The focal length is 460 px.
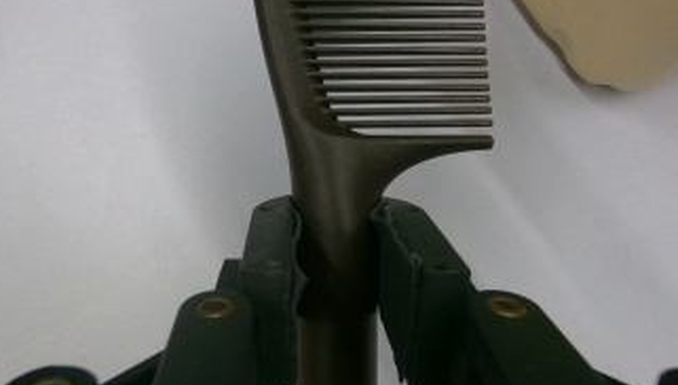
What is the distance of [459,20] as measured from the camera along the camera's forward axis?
9.2 cm

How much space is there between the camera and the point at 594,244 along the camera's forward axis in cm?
17.0

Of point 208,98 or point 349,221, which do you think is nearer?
point 349,221

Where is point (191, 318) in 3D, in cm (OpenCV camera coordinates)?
(-2.1, 1.8, 6.3)

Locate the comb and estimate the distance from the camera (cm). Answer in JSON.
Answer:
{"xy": [379, 51], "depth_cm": 9.0}

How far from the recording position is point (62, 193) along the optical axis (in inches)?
6.30

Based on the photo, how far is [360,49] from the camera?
8.9 cm

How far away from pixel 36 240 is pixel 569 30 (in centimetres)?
20.4

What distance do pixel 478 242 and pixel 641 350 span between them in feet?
0.208

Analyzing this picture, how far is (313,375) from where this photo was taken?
0.088m

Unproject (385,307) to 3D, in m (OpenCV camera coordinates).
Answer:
(0.009, 0.022, 0.087)

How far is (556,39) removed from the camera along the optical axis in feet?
0.590

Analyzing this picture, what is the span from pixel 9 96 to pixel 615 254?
0.764 ft

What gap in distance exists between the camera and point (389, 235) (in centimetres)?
8.5

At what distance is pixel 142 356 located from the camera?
148 millimetres

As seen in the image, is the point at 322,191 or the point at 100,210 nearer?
the point at 322,191

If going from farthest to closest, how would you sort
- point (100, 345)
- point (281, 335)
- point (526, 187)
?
point (526, 187) → point (100, 345) → point (281, 335)

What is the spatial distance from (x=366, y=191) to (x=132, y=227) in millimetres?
107
